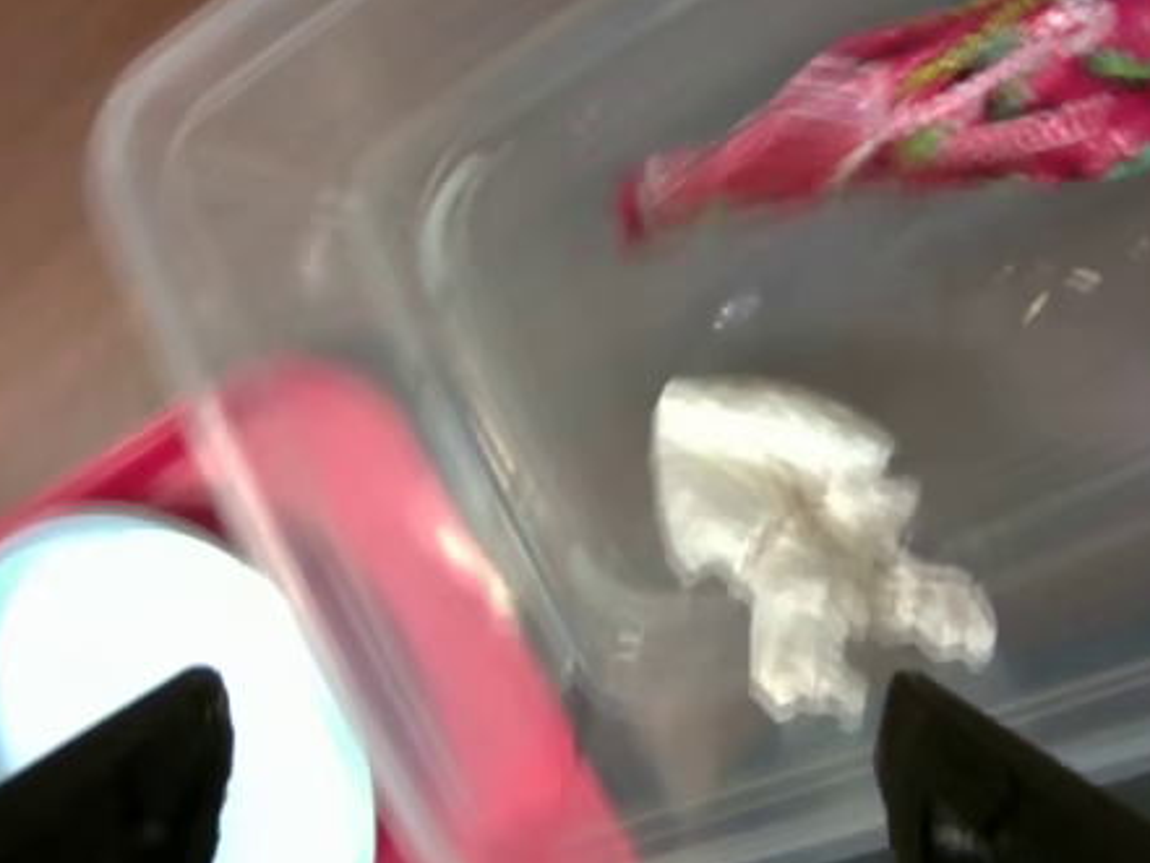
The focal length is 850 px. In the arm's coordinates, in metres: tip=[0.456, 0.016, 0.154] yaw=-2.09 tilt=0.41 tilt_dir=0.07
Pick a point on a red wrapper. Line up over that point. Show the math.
Red wrapper: at (1026, 87)
Where the gripper would land: (669, 497)
Error right in the image ~ 0.082 m
Error up in the image ~ 0.100 m
Image right, in the arm's axes = (cos(yaw), sin(yaw)) = (cos(-2.09), sin(-2.09)) = (-0.496, -0.868)
Image up, in the arm's axes = (-sin(yaw), cos(yaw)) = (0.868, -0.496)
Move = error right * image right + error up * image up = 0.082 * (-0.496, -0.868) + 0.100 * (0.868, -0.496) = (0.046, -0.121) m
Goal = tip + move = (0.456, 0.016) + (0.046, -0.121) = (0.502, -0.105) m
Distance to move = sqrt(0.046**2 + (-0.121)**2) = 0.129 m
Lined up to begin with (within 0.02 m)? 0.129 >= 0.02, so no
